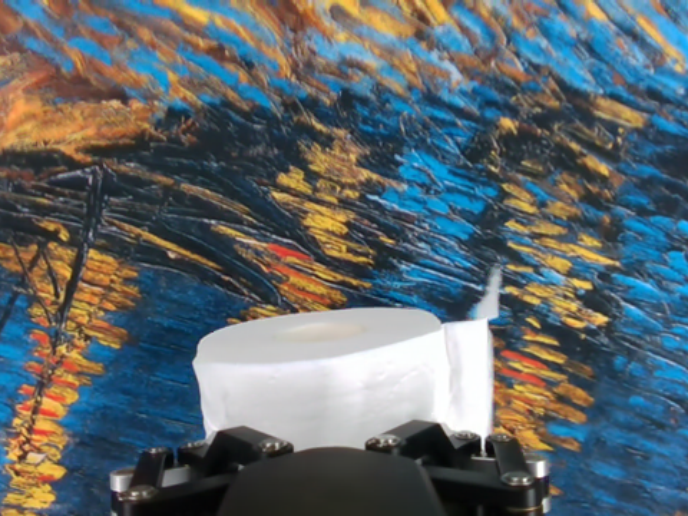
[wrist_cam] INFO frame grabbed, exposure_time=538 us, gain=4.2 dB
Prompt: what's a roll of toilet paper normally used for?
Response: Wiping and personal hygiene

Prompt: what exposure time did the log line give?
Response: The log line gives an exposure time of 538 us.

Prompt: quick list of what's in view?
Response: White paper roll, black gripper, painted-look backdrop

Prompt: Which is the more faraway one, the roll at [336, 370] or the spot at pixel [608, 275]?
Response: The spot at pixel [608, 275]

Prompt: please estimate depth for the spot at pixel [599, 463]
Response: Approx. 14.6 inches

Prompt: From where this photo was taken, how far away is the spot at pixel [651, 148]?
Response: Approx. 14.9 inches

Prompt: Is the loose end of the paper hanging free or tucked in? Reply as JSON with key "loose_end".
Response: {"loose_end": "hanging free"}

